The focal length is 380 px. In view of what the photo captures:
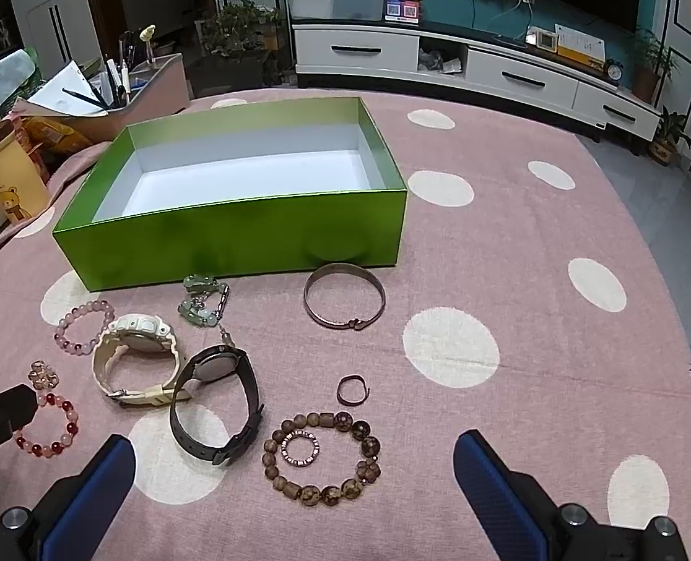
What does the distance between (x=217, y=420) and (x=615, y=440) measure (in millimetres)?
283

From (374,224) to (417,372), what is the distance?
0.358ft

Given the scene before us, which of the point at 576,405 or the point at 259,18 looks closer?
the point at 576,405

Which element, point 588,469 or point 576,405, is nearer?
point 588,469

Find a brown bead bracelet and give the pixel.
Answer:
[324, 458]

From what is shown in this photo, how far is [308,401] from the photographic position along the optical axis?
23.0cm

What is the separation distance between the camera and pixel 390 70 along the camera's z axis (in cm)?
168.1

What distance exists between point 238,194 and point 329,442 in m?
0.271

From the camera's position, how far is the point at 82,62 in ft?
6.347

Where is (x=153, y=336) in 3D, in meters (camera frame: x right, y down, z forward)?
(-0.125, 0.035, 0.225)

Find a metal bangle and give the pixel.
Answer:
[345, 297]

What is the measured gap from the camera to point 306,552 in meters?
0.165

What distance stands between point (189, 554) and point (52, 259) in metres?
0.333

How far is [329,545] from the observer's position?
169mm

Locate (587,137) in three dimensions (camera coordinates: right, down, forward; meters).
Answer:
(1.367, -0.831, 1.715)

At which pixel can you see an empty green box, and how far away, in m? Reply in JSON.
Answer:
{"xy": [234, 241], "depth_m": 0.273}

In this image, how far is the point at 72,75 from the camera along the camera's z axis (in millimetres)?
456

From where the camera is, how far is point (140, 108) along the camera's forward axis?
0.479 metres

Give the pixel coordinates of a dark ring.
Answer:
(353, 389)

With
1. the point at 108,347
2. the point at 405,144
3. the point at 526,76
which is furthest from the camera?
the point at 526,76

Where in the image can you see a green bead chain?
[203, 303]

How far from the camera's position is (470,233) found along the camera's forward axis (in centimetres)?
35.0
